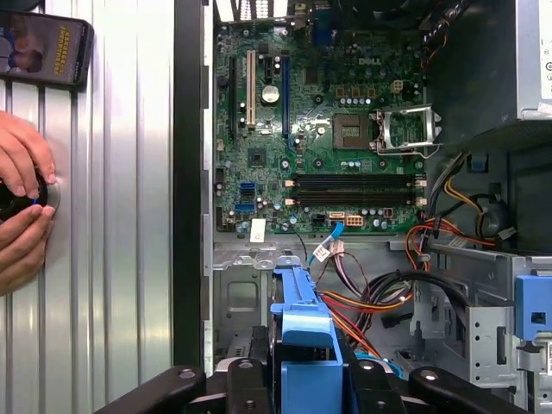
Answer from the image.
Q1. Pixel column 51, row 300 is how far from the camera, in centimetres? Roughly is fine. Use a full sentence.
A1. From the lens, pixel column 51, row 300 is about 41 centimetres away.

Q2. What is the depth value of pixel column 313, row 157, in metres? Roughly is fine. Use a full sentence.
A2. In camera coordinates, pixel column 313, row 157 has a depth of 0.40 metres.

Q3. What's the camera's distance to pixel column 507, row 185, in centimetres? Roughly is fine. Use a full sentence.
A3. Looking through the camera, pixel column 507, row 185 is about 41 centimetres away.

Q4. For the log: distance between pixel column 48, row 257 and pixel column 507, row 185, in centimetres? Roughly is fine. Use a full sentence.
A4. As the crow flies, pixel column 48, row 257 to pixel column 507, row 185 is 57 centimetres.

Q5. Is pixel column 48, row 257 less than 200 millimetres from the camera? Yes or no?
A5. No

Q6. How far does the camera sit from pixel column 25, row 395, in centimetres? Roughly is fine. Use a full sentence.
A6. The distance from the camera to pixel column 25, row 395 is 41 centimetres.

